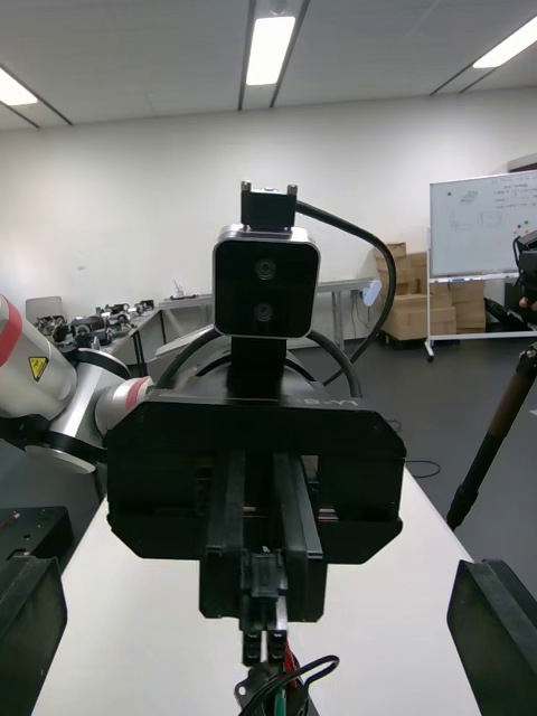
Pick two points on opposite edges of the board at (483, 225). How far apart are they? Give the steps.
Actual size ≈ 90.1 cm
Edge pixels: (483, 177), (483, 273)
Apparent size = 273 - 177 = 96 px
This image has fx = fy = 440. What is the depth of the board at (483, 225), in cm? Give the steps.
Depth = focal length * actual size / apparent size = 440 * 90.1 / 96 = 413.0 cm
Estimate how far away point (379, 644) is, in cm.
59.5
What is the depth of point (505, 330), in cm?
482.7
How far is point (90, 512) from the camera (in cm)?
225.6
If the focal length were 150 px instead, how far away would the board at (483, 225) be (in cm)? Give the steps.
Depth = focal length * actual size / apparent size = 150 * 90.1 / 96 = 140.8 cm
